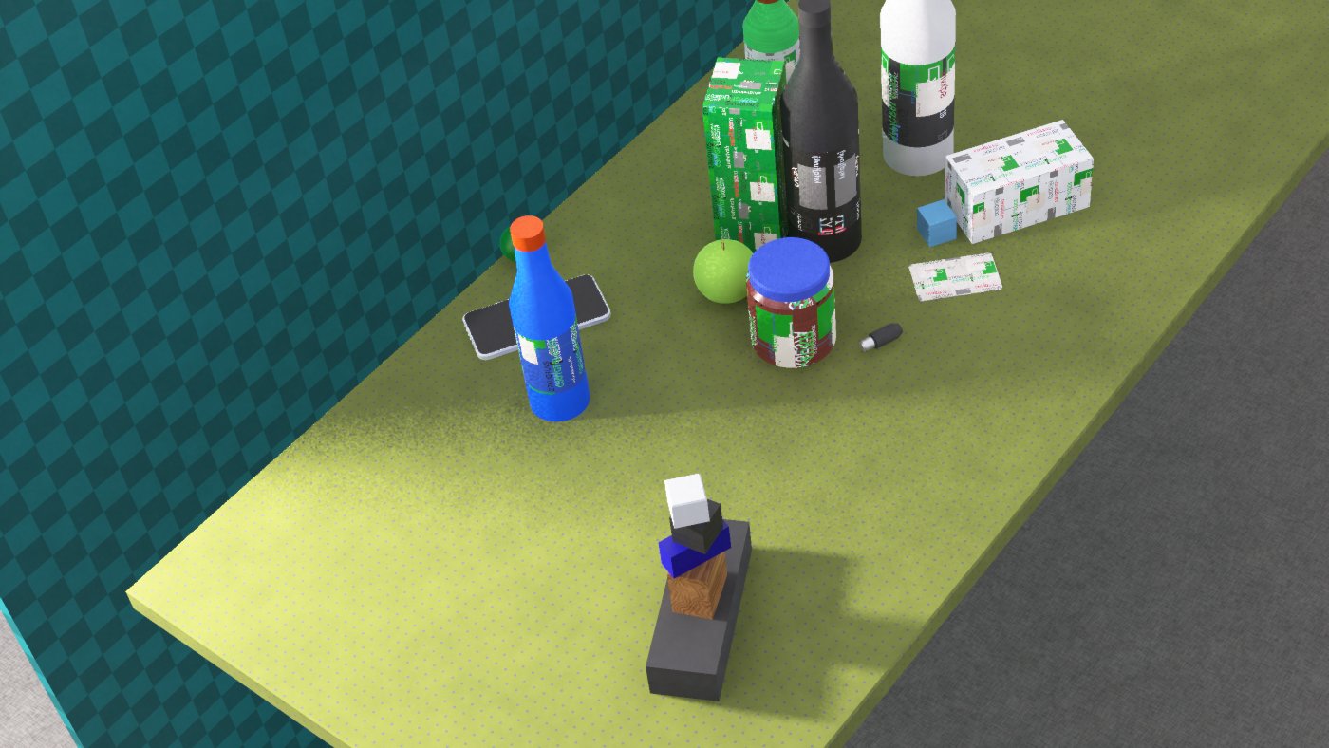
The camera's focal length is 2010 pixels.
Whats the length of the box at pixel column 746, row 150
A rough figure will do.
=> Around 0.2 meters long.
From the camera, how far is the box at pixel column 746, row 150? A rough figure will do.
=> Looks like 2.0 meters.
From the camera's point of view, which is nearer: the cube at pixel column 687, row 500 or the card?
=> I'd say the cube.
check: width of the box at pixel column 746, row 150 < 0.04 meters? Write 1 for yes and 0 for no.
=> 0
